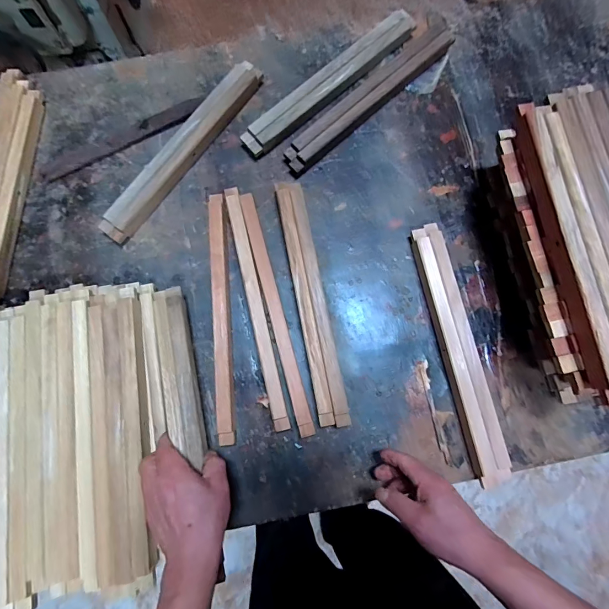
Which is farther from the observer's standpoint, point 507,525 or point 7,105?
point 507,525

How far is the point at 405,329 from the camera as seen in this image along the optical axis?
54.0 centimetres

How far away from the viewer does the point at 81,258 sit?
0.566 metres

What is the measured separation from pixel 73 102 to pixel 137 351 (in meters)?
0.466

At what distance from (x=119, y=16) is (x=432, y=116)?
43.92 inches

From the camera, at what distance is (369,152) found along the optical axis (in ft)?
1.966

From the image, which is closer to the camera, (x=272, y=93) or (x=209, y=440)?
(x=209, y=440)

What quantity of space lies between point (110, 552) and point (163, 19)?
1840 millimetres

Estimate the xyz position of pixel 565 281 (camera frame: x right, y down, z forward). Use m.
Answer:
(0.300, -0.027, 0.420)

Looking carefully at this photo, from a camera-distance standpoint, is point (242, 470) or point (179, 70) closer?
point (242, 470)

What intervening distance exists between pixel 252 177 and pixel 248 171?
13 mm

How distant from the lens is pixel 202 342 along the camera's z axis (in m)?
0.536

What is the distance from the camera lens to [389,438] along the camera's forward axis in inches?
19.97

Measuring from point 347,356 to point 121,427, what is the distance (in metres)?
0.310

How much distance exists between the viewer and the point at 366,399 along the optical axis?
51.9 cm

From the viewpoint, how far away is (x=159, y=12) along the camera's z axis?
1.483m

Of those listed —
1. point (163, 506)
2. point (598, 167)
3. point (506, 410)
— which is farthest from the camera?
point (506, 410)

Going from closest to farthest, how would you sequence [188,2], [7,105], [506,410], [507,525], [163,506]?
[163,506] < [506,410] < [7,105] < [507,525] < [188,2]

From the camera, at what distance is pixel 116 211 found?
21.43 inches

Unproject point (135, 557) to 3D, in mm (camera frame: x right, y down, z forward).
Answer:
(-194, 291, 420)

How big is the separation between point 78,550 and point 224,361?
26.8cm

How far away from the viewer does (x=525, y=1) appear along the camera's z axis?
66.2cm

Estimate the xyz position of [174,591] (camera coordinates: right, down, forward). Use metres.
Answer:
(-0.120, 0.266, 0.339)
